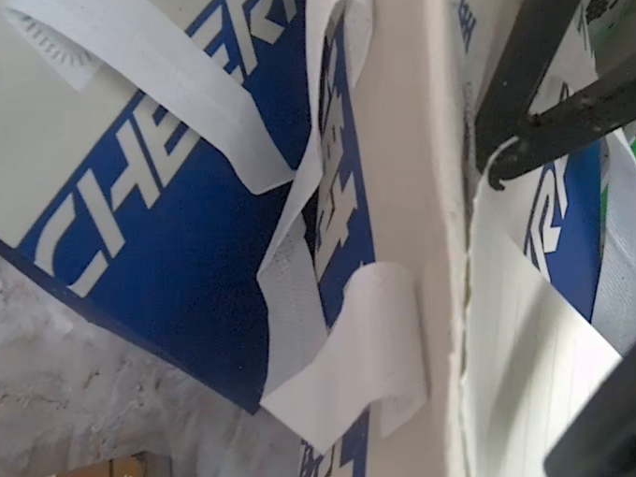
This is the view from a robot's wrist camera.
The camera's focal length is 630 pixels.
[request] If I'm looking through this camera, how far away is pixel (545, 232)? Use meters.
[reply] Pixel (545, 232) is at a depth of 0.157 m.
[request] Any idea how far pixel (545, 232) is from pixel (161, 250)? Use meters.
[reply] Measured point to point, pixel (545, 232) and pixel (161, 250) are 0.141 m apart.
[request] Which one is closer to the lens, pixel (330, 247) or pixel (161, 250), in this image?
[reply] Of pixel (330, 247) and pixel (161, 250), the camera is closer to pixel (330, 247).
